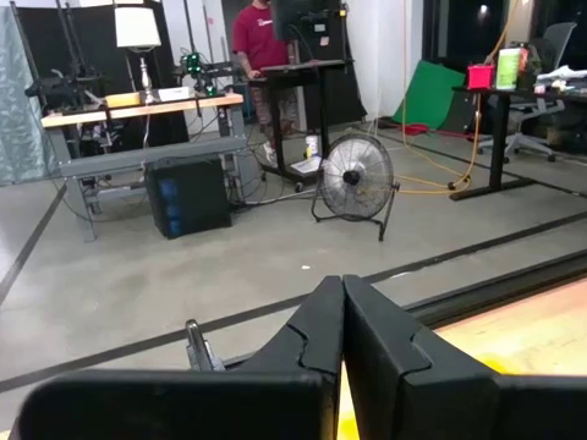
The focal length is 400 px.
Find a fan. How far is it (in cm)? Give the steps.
Location: (356, 185)
Endpoints: (346, 221), (371, 138)
Size in pixels = √((371 - 346)² + (221 - 138)²) = 87 px
Physical size ≈ 51.8 cm
Depth = focal length × physical size / size in pixels = 400 × 51.8 / 87 = 238.2 cm
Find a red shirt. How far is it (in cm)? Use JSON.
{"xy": [256, 42], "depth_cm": 298.8}
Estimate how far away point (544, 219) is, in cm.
235.6
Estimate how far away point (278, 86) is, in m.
3.137
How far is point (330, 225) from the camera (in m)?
2.548
